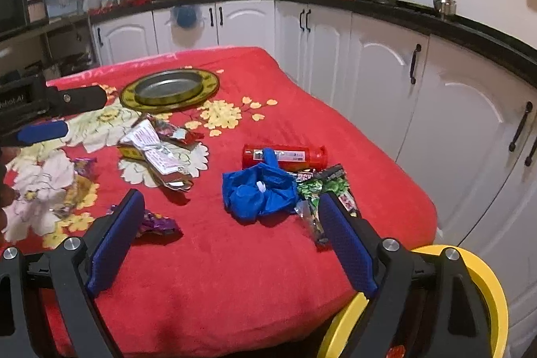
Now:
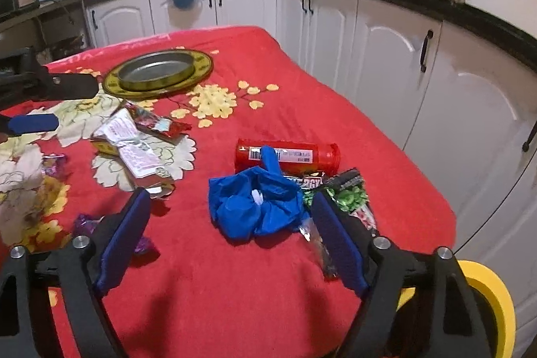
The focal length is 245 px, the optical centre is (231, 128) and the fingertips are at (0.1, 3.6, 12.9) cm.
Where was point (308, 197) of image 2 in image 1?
[302, 188]
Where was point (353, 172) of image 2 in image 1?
[337, 167]
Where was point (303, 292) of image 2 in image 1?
[300, 260]
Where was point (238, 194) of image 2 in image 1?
[246, 183]
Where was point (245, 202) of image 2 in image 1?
[251, 190]
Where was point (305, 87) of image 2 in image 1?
[301, 102]
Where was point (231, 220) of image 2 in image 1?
[241, 204]
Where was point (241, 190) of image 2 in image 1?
[248, 180]
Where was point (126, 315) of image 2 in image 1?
[156, 282]
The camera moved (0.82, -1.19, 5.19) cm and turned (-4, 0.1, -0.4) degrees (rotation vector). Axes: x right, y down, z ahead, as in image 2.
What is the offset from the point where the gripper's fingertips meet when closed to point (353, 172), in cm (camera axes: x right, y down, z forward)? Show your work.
Match in image 1: (337, 167)
Lens distortion: significant, but it mostly cancels in the depth
Corrected for the turn = (337, 167) rotated by (4, -0.1, 0.4) degrees = (335, 150)
Disparity in y = 150 - 172 = -22 px
Pixels from centre = 150 - 128 = 22 px
Depth = (focal length * move down - pixels from centre * move ahead) / disparity = (245 * (-1.19) - 22 * 5.19) / (-22) = (-291.55 - 114.18) / (-22) = -405.73 / (-22) = 18.4 cm
Right of the camera: about 10.1 cm
Down from the camera: about 3.6 cm
Offset = (right, down, depth) - fingertips = (10.1, 3.6, 18.4) - (0.1, 3.6, 12.9) = (10.0, 0.0, 5.5) cm
Between the fingers? no
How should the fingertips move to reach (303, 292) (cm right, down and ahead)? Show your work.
Match in image 1: (300, 260)
Lens distortion: too large to triangulate
Depth by eye: about 13.0 cm
Right of the camera: about 4.7 cm
Down from the camera: about 10.8 cm
Offset = (right, down, depth) - fingertips = (4.7, 10.8, 13.0) - (0.1, 3.6, 12.9) = (4.6, 7.2, 0.1) cm
Between the fingers? no
